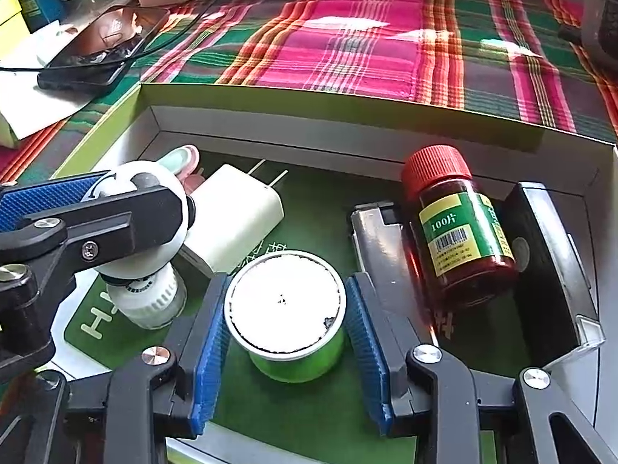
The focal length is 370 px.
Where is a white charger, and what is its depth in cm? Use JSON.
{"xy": [236, 208], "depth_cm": 13.9}
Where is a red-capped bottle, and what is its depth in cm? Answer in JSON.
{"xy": [458, 236], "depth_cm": 10.5}
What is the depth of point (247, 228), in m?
0.137
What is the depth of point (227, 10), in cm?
34.0
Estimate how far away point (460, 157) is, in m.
0.129
